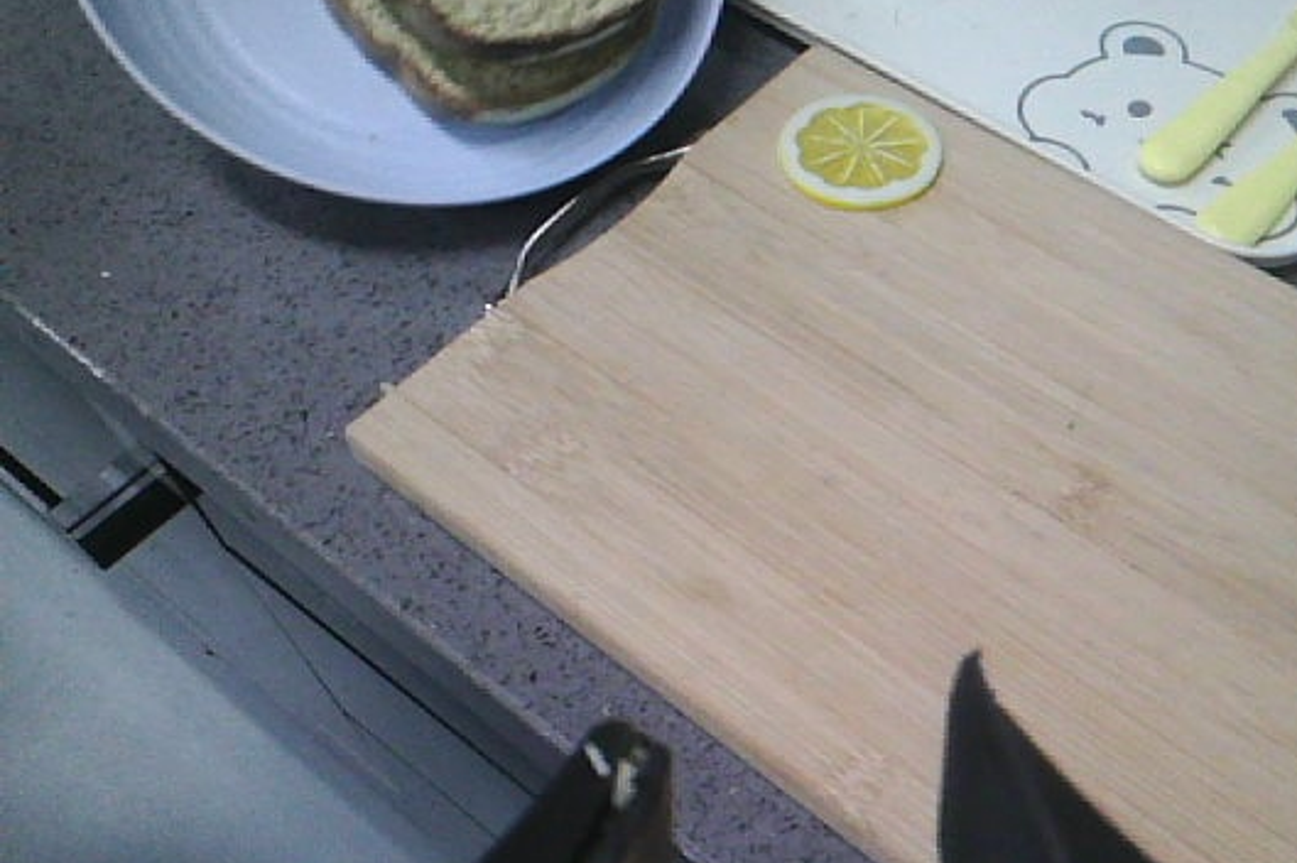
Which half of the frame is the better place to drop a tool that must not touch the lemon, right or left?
left
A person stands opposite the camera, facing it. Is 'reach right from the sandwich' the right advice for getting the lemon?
no
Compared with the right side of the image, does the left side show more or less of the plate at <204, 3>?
more
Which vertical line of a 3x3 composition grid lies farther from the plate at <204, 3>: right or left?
right
